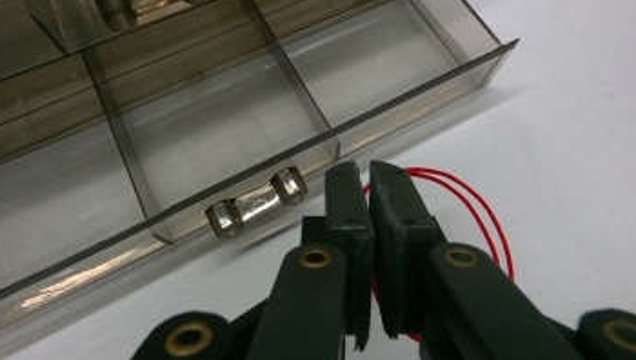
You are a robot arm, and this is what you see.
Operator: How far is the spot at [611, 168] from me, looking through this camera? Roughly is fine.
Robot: I'd estimate 16 centimeters.
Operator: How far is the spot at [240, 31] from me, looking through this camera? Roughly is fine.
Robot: I'd estimate 18 centimeters.
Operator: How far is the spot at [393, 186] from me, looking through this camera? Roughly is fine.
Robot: I'd estimate 9 centimeters.
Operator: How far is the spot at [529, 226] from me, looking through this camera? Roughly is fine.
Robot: I'd estimate 15 centimeters.
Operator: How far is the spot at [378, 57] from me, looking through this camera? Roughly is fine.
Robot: I'd estimate 18 centimeters.
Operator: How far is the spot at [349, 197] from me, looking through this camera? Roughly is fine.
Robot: I'd estimate 8 centimeters.
